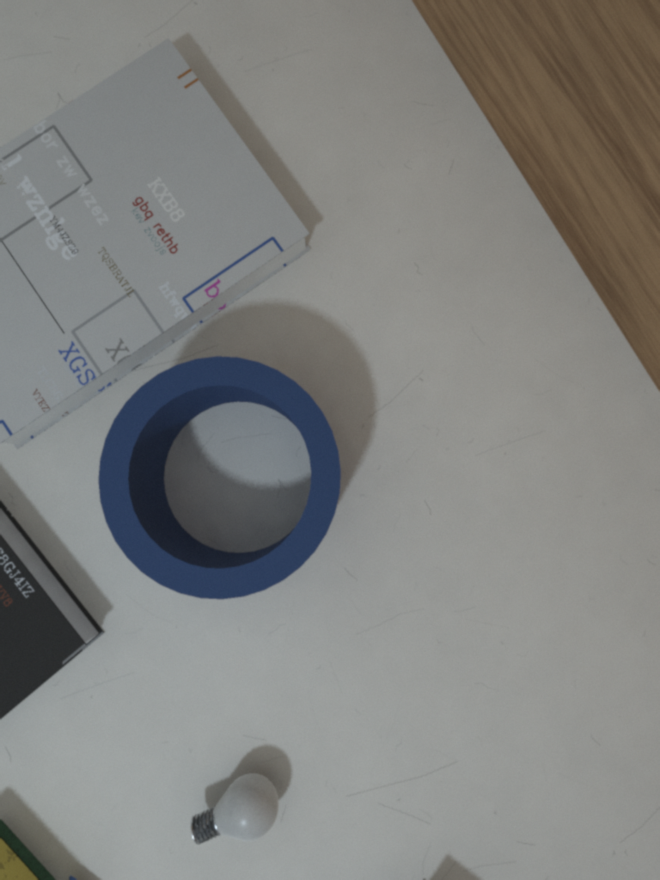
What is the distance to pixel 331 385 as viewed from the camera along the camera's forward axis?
0.273m

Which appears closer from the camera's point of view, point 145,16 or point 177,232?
point 177,232

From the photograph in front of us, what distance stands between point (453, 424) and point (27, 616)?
22.1 cm

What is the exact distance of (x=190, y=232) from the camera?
25.9 cm

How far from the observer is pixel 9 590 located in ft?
0.805

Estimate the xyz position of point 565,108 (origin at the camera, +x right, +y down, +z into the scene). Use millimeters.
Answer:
(101, -143, 230)

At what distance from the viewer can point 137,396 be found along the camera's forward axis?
0.224 m

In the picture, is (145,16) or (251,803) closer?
(251,803)

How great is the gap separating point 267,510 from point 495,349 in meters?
0.142

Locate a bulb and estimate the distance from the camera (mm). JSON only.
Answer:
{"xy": [239, 811], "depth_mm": 234}

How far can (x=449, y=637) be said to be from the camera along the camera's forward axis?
0.263 m

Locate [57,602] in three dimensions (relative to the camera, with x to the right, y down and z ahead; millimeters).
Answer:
(-129, 77, 251)

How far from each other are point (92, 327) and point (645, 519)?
0.288 metres

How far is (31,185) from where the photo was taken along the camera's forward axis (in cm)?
26.1

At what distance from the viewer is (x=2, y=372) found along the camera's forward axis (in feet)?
0.834

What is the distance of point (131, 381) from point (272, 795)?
208 millimetres

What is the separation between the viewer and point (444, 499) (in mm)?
268
